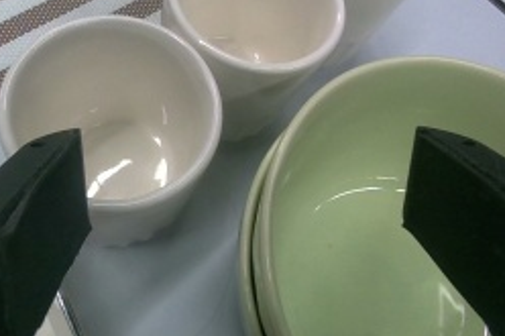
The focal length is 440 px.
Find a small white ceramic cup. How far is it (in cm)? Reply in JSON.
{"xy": [113, 80], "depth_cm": 15.9}
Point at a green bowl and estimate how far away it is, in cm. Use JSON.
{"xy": [363, 310], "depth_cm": 15.8}
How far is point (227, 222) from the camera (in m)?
0.187
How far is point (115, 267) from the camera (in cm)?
17.1
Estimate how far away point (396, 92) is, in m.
0.141
